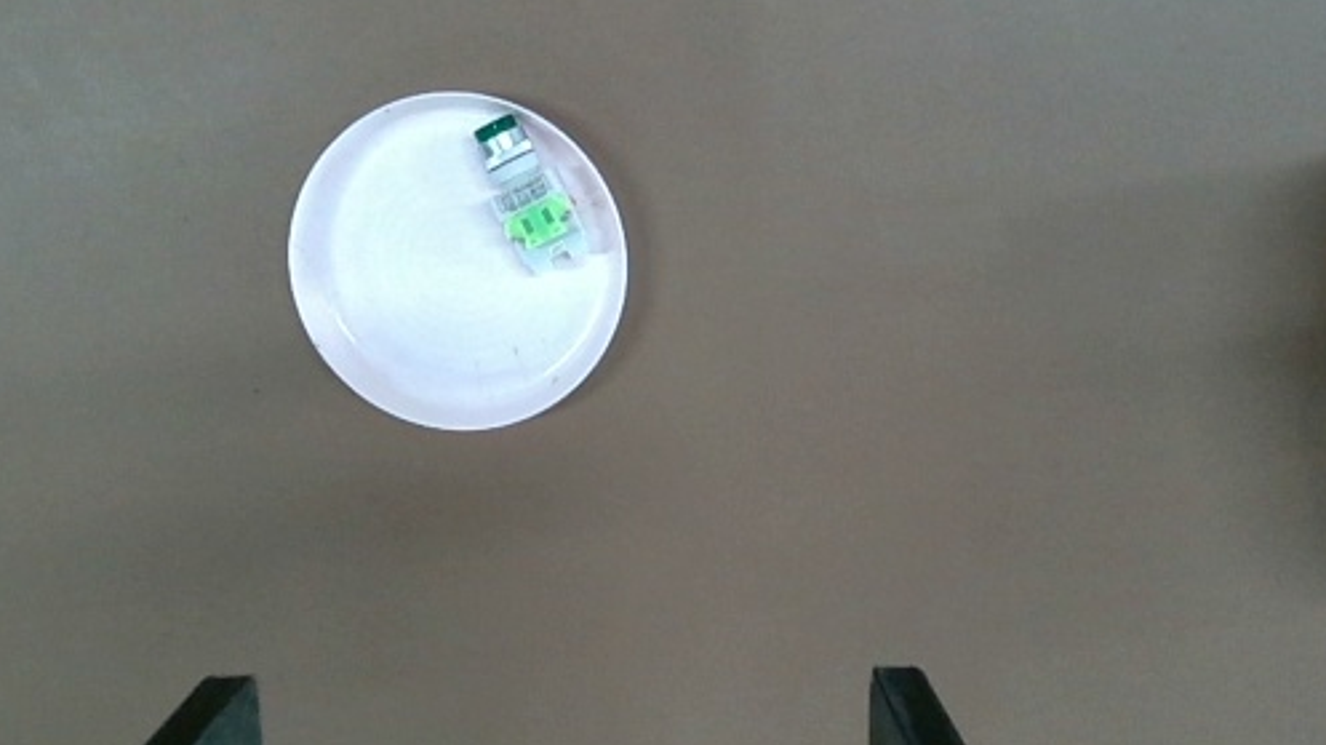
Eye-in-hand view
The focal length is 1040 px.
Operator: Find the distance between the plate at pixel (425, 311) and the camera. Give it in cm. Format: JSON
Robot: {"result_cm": 57.9}
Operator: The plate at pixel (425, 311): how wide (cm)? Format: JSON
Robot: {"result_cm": 18.4}
